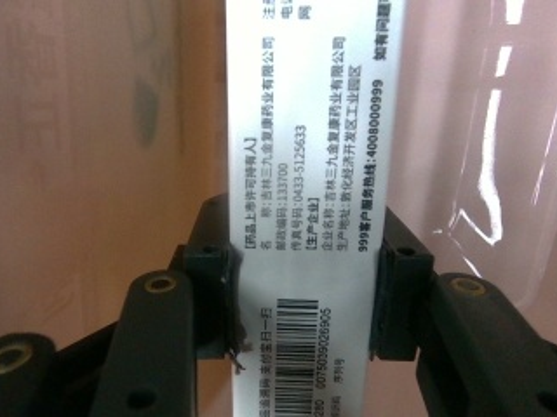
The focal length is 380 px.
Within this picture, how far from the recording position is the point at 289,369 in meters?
0.09

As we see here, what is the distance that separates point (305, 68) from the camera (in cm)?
6.6

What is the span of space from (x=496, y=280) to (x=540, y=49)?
0.09 meters

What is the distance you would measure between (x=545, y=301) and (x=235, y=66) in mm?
177

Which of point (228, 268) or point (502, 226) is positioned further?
point (502, 226)

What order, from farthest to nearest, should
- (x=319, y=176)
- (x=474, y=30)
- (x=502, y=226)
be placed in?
(x=502, y=226)
(x=474, y=30)
(x=319, y=176)

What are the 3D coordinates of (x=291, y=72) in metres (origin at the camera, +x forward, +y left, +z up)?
(0.066, -0.002, 0.024)

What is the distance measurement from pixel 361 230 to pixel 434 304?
0.02 m

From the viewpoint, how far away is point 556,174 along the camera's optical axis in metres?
0.15

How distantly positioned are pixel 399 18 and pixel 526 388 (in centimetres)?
5.8

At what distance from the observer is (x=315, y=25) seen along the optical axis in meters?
0.06

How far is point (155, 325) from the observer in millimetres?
60

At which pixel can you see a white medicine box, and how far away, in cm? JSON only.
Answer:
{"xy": [308, 174], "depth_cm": 7.2}

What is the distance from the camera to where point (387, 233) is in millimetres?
85

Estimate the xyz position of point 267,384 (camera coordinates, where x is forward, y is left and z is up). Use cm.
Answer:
(8.7, 0.3, -4.1)

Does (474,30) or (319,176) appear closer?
(319,176)

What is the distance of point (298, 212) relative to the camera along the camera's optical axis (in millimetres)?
74

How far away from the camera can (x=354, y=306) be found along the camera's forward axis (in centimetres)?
8.1
